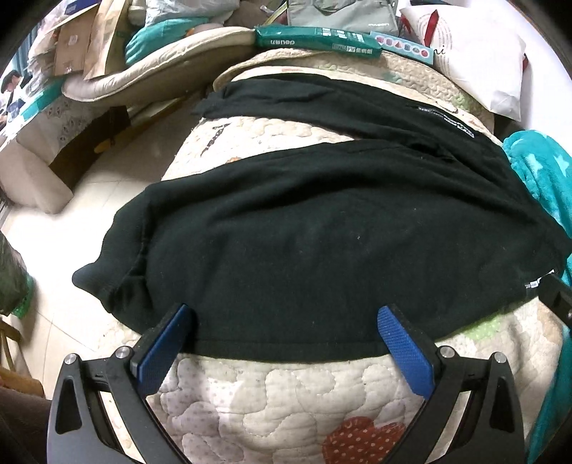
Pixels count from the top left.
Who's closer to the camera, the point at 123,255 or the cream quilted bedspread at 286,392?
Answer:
the cream quilted bedspread at 286,392
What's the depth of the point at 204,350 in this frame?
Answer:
Maybe 95 mm.
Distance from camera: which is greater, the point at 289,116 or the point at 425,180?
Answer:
The point at 289,116 sits farther back.
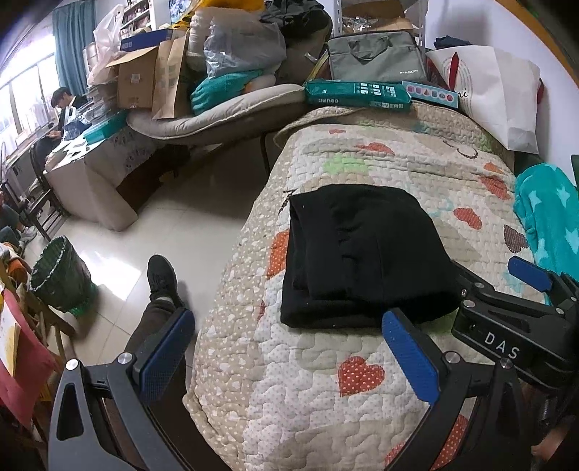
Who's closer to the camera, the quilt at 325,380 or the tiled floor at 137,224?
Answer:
the quilt
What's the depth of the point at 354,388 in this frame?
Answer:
Maybe 170 mm.
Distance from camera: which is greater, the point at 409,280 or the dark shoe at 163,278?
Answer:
The dark shoe at 163,278 sits farther back.
